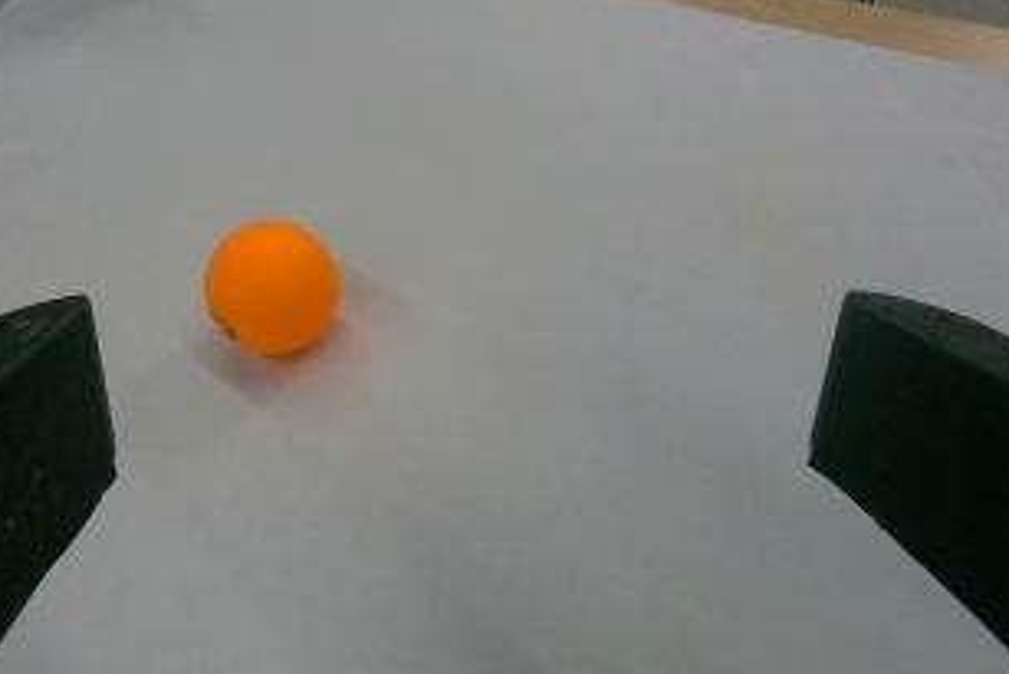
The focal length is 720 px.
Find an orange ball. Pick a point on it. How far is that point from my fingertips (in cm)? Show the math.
Where the fingertips would meet: pixel (466, 373), depth ~ 11.2 cm
Orange ball: pixel (274, 271), depth ~ 20.0 cm
Forward = object depth - fingertip depth = 20.0 - 11.2 = 8.8 cm
Right of the fingertips ~ -4.7 cm
Down from the fingertips ~ -2.3 cm
Straight-line distance = sqrt(forward**2 + right**2 + down**2) = sqrt(8.8**2 + (-4.7)**2 + (-2.3)**2) = 10.2 cm
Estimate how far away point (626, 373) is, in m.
0.206
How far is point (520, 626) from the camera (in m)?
0.158
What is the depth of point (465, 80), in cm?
33.3
